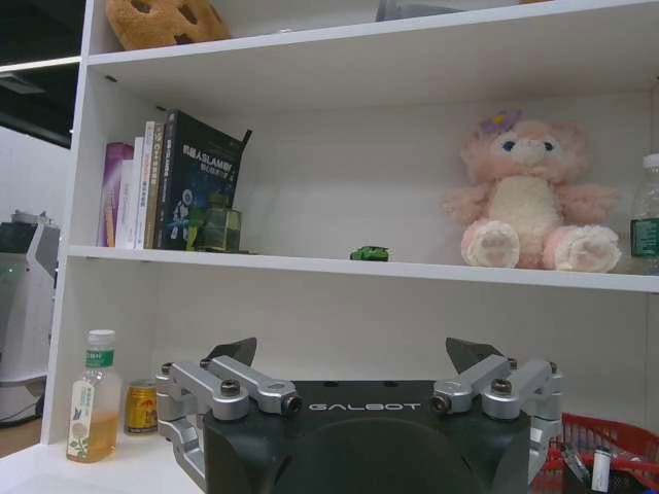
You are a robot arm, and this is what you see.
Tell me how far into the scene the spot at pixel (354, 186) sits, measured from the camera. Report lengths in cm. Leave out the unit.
82

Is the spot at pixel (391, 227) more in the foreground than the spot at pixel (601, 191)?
No.

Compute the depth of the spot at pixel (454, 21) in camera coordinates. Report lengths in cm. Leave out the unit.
54

